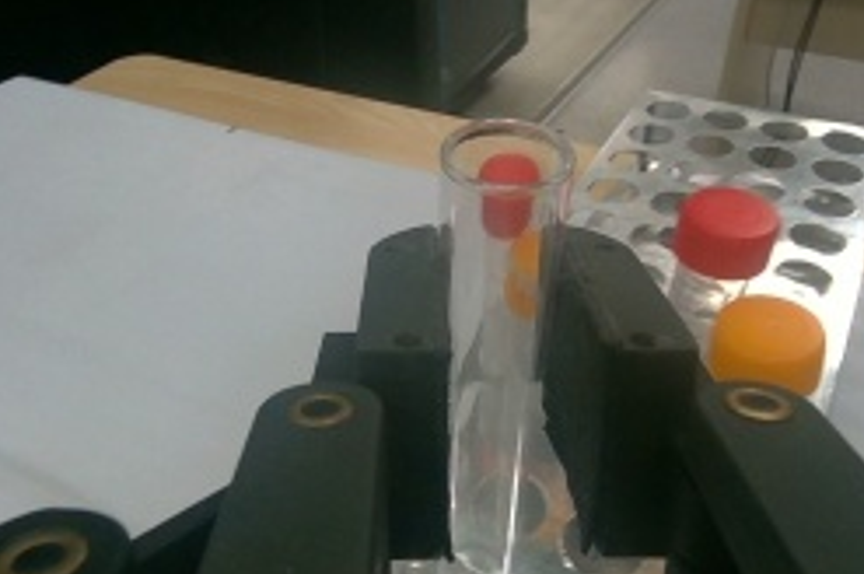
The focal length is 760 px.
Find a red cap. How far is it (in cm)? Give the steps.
Location: (725, 236)
Edge pixels: (680, 225), (773, 240)
Apparent size = √((773 - 680)² + (240 - 225)²) = 94 px
Actual size ≈ 2.4 cm
Depth = focal length · actual size / apparent size = 760 · 2.4 / 94 = 19.4 cm
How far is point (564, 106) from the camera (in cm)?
201.7
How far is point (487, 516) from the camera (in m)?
0.110
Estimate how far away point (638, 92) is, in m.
2.079
